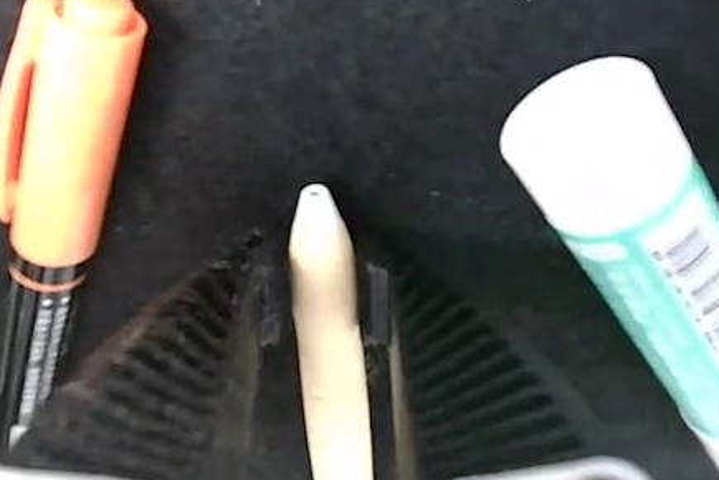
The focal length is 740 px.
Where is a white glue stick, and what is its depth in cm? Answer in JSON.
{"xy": [595, 146], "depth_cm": 8.5}
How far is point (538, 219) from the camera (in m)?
0.109
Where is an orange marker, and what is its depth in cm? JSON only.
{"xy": [66, 85], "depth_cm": 9.1}
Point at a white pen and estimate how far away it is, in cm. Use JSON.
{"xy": [334, 396], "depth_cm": 12.8}
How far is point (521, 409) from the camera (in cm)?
9.3
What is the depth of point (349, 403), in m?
0.129
